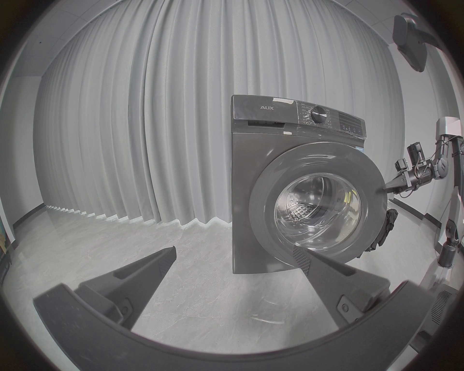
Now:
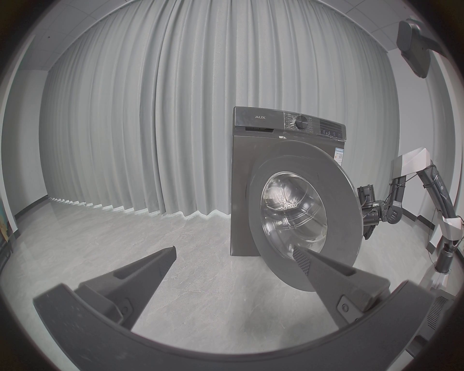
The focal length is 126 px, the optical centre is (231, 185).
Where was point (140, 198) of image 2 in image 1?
[134, 206]
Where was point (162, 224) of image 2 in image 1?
[157, 235]
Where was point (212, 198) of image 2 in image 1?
[210, 204]
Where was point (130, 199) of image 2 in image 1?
[124, 207]
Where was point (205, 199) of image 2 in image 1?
[203, 206]
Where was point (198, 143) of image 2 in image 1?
[192, 144]
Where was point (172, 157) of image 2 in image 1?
[164, 161]
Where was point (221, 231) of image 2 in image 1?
[222, 243]
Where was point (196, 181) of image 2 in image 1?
[193, 187]
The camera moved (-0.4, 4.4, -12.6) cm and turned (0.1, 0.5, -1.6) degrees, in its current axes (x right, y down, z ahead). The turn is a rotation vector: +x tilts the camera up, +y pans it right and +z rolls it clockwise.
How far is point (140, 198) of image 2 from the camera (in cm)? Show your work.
In image 1: (134, 206)
Lens distortion: too large to triangulate
Estimated depth ≈ 113.1 cm
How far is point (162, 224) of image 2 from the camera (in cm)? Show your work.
In image 1: (157, 235)
Lens distortion: too large to triangulate
Estimated depth ≈ 102.3 cm
